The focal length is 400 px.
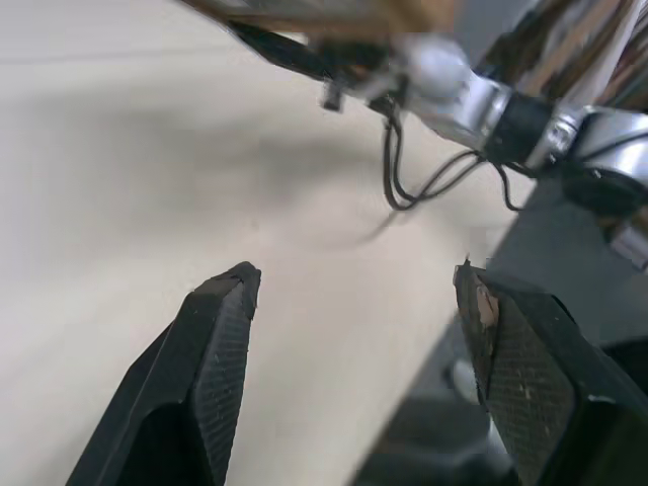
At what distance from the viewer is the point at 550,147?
309 millimetres

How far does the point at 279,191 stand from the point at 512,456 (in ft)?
0.96

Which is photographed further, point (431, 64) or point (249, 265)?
point (431, 64)

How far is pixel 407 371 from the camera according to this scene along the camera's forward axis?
28.6 cm

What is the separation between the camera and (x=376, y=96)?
11.76 inches

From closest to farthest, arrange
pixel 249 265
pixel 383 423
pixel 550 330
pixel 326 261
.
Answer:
pixel 550 330, pixel 249 265, pixel 383 423, pixel 326 261

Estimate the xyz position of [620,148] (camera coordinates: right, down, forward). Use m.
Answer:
(0.224, -0.073, 0.297)

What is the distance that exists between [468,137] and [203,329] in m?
0.31

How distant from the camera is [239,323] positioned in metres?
0.09

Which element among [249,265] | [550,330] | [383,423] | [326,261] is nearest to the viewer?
[550,330]

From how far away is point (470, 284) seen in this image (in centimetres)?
9.4

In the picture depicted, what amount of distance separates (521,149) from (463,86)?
7.0 cm

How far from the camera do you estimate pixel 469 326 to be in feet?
0.30

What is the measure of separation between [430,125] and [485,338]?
279 millimetres

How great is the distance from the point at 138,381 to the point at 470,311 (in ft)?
0.23

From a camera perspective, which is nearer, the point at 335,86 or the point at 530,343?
the point at 530,343

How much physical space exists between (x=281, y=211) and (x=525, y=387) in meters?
0.28

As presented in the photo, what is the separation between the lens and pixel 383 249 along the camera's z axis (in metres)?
0.36

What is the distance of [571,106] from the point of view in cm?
31.6

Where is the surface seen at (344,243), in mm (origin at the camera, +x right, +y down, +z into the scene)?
(18, -1, 342)

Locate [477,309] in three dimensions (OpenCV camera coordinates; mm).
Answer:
(34, 14, 88)

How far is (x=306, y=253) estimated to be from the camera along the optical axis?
1.029 feet

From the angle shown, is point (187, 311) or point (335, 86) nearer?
point (187, 311)
